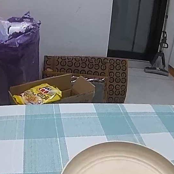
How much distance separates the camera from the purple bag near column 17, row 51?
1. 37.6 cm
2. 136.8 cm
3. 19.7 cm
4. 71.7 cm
4. 71.7 cm
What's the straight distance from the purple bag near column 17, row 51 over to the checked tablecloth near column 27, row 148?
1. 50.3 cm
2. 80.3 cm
1. 50.3 cm
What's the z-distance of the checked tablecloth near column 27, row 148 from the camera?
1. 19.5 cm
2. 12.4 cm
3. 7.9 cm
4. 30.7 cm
4. 30.7 cm
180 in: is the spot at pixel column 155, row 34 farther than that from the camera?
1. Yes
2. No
2. No
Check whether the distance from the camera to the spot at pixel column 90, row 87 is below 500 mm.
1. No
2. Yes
1. No
